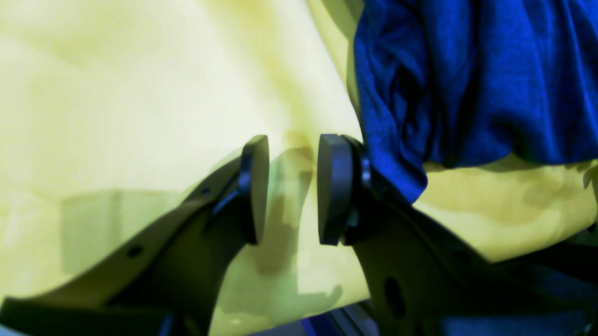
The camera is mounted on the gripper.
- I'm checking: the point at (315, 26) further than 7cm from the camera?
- yes
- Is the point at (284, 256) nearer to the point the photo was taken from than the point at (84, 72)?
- no
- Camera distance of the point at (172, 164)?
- 12.1cm
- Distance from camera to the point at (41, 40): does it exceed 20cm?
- no
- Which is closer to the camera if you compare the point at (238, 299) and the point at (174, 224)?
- the point at (174, 224)
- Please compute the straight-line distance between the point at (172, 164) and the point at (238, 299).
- 8.0cm
